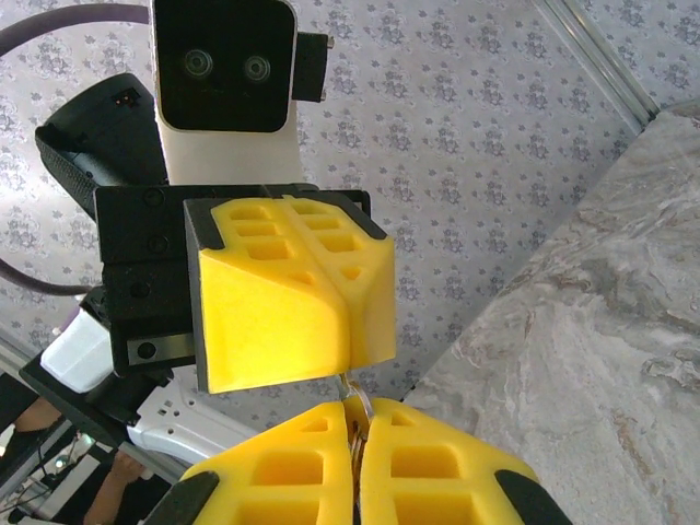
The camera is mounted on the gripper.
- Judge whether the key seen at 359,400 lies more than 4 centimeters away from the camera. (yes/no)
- yes
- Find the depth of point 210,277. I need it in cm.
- 9.3 centimeters
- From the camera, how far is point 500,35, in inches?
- 28.8 inches
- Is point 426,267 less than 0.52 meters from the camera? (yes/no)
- no
